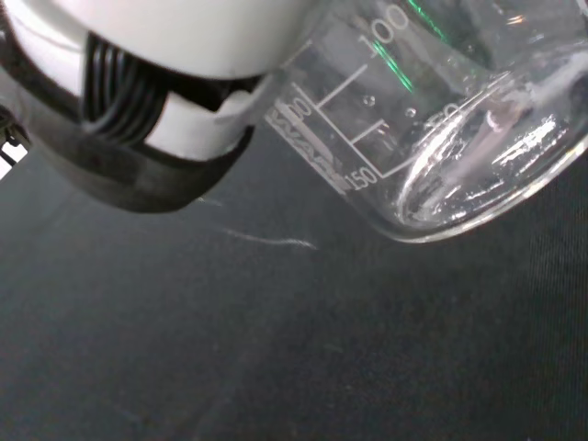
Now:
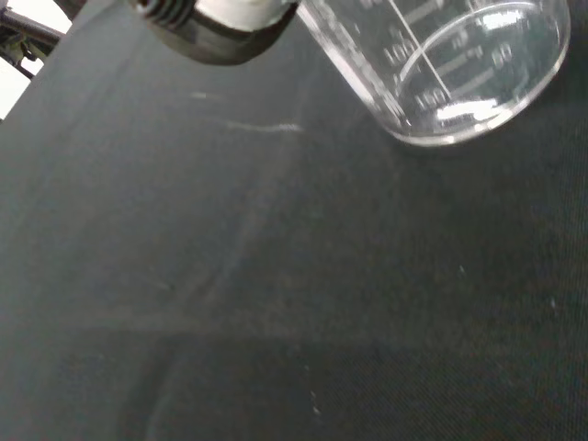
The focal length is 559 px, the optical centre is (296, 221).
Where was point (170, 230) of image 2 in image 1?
[152, 349]
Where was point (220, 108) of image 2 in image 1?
[221, 217]
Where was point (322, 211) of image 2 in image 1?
[340, 343]
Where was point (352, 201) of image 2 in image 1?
[376, 335]
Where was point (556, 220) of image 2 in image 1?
out of view
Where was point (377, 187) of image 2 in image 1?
[407, 321]
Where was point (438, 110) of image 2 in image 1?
moved
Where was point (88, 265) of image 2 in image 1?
[50, 382]
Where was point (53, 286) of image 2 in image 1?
[5, 404]
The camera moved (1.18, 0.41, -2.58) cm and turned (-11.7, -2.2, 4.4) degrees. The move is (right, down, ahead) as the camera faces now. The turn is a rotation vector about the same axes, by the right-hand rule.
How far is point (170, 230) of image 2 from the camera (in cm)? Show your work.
Match in image 1: (152, 349)
Lens distortion: small
With the camera's turn undone = (152, 349) rotated by (11.7, 2.2, -4.4) degrees = (184, 242)
Shift in x = 184 - 170 = 14 px
Pixels from centre = 184 - 296 = -112 px
Depth = (focal length × move right - pixels from centre × move ahead) / shift = (559 × 1.18 - (-112) × (-2.58)) / 14 = (659.62 - 288.96) / 14 = 370.66 / 14 = 26.5 cm
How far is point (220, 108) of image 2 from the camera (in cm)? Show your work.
Match in image 1: (221, 217)
Lens distortion: small
With the camera's turn undone = (221, 217) rotated by (11.7, 2.2, -4.4) degrees = (237, 107)
Shift in x = 237 - 220 = 17 px
Pixels from centre = 237 - 296 = -59 px
Depth = (focal length × move right - pixels from centre × move ahead) / shift = (559 × 1.18 - (-59) × (-2.58)) / 17 = (659.62 - 152.22) / 17 = 507.4 / 17 = 29.8 cm
